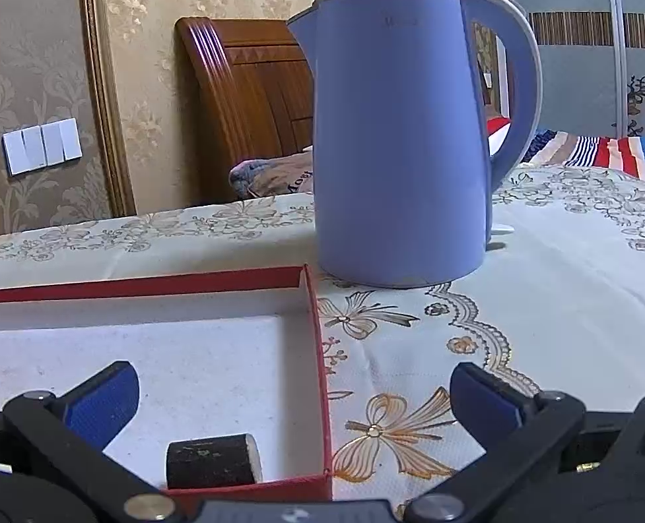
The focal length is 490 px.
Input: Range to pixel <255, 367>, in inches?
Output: approximately 11.1 in
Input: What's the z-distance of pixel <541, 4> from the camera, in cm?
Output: approximately 294.5 cm
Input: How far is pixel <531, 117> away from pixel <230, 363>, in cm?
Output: approximately 30.9 cm
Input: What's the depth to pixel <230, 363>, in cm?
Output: approximately 28.7 cm
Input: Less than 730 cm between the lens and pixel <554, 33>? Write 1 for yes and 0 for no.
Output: 1
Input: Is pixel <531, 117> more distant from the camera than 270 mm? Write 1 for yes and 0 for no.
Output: 1
